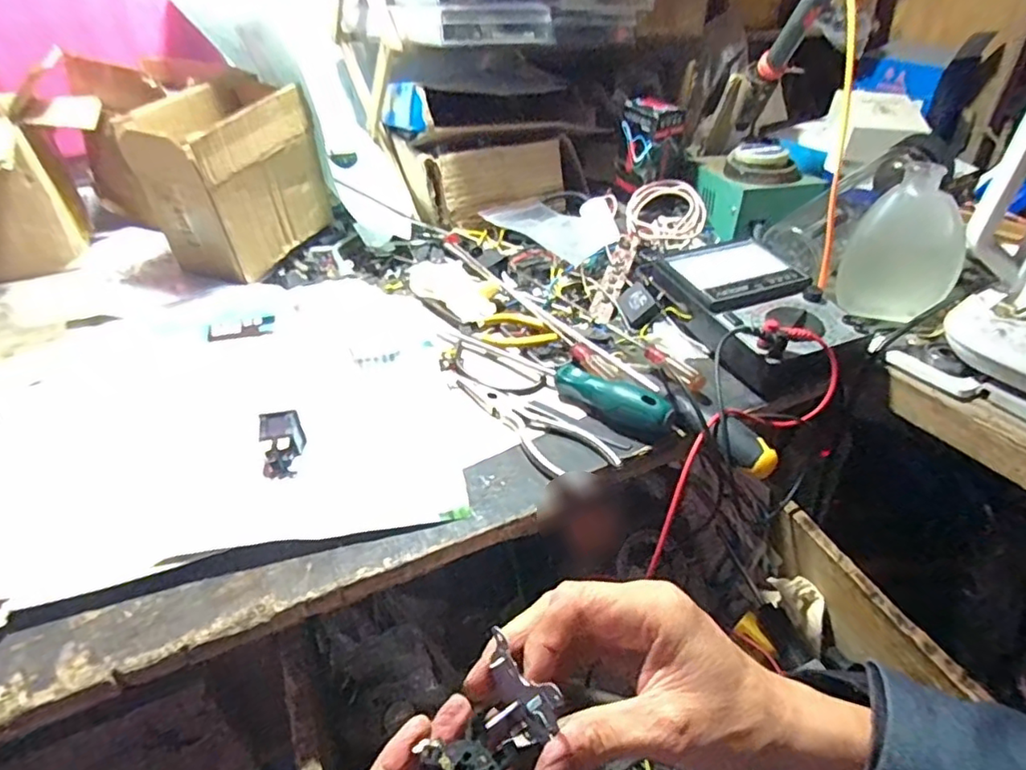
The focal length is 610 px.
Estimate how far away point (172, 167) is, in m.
0.561
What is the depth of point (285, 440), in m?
0.397
